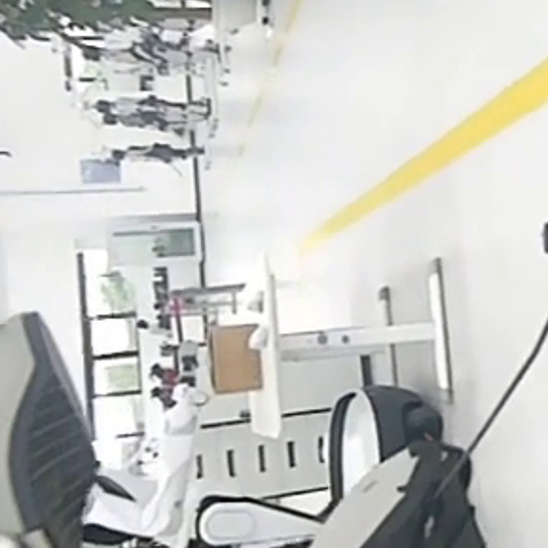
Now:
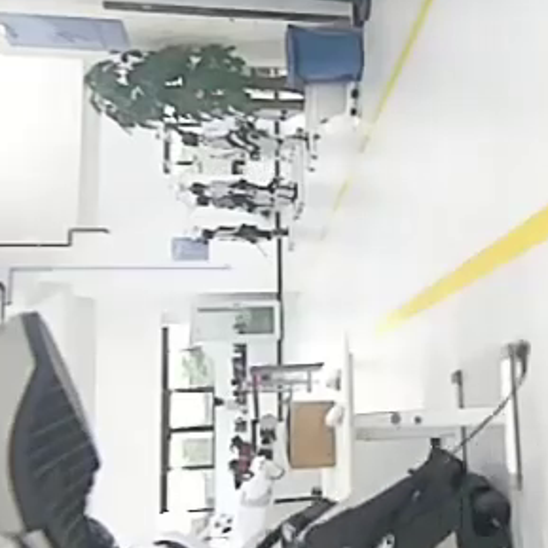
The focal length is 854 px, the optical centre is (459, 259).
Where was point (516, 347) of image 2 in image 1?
[445, 261]
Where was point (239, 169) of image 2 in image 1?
[148, 85]
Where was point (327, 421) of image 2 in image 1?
[251, 344]
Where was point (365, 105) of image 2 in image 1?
[277, 12]
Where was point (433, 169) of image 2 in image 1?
[354, 78]
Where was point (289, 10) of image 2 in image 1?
out of view
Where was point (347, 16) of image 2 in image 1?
out of view
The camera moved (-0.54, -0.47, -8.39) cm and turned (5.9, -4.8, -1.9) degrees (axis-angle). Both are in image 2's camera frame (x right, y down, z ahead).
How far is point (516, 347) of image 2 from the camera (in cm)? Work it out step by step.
Match in image 1: (445, 261)
Lens distortion: small
With the camera's turn undone = (445, 261) rotated by (-5.9, 4.8, 1.9) degrees = (515, 350)
Parallax in y = 350 − 347 = 3 px, too small to triangulate
Depth ≈ 289.4 cm
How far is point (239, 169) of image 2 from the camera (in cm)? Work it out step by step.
Match in image 1: (148, 85)
Lens distortion: small
With the camera's turn undone = (148, 85) rotated by (-5.9, 4.8, 1.9) degrees = (235, 170)
Parallax in x = 235 − 239 = -4 px, too small to triangulate
Depth ≈ 631.9 cm
